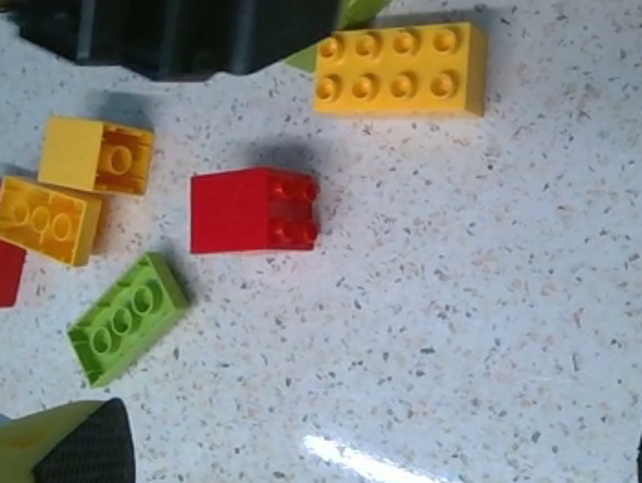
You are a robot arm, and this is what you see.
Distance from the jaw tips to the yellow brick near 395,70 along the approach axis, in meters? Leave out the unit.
0.186
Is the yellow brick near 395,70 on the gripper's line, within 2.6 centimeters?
yes
